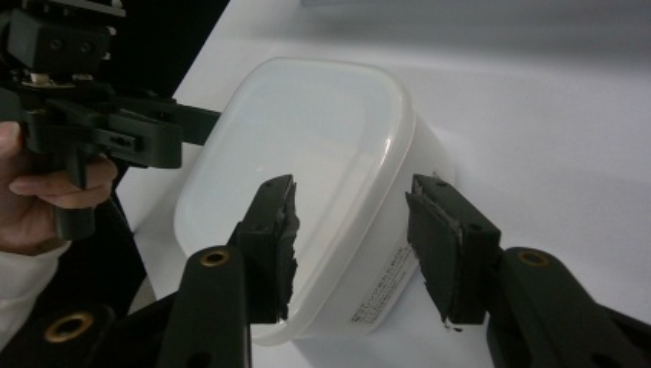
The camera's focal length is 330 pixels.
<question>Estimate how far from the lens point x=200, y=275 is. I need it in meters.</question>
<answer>0.063 m from the camera.</answer>
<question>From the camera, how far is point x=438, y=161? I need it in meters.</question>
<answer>Around 0.126 m.</answer>
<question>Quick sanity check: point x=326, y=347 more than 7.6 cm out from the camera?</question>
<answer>yes</answer>
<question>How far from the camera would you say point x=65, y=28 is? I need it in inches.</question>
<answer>It's 7.5 in away.</answer>
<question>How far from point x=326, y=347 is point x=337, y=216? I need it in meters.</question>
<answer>Somewhere around 0.093 m.</answer>
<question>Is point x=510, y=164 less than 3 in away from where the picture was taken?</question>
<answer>no</answer>
